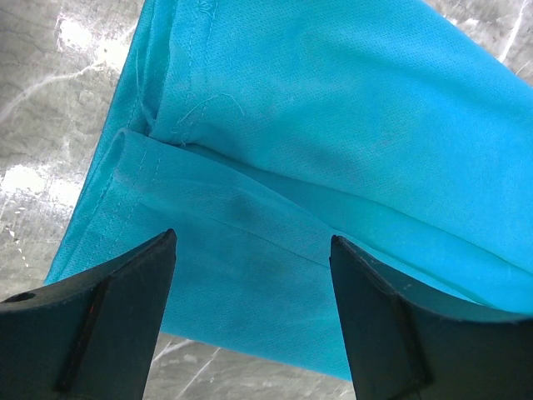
In the pointing direction, the distance still to close between the jaws and the teal cloth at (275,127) is 6 cm.
Relative to the end effector, the teal cloth falls on the right.
